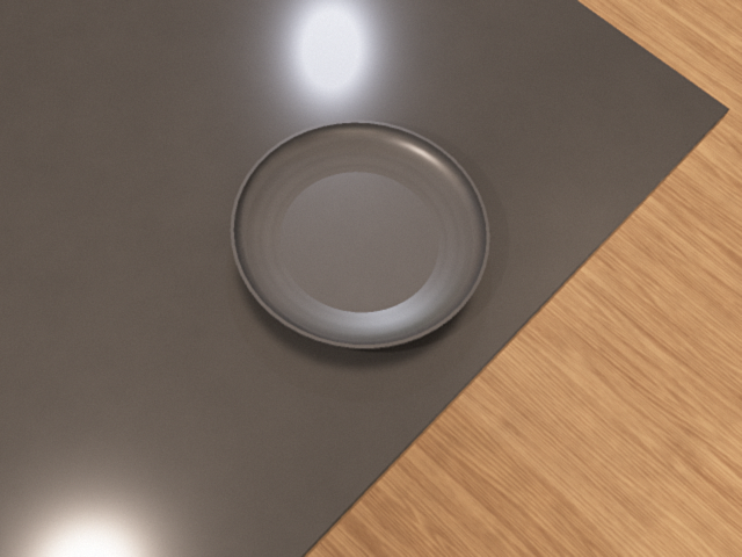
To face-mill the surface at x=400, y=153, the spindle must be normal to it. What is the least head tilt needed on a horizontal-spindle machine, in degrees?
66
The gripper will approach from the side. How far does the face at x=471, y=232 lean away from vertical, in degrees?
61
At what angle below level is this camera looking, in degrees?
64
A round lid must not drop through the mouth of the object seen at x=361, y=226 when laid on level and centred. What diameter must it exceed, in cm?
26
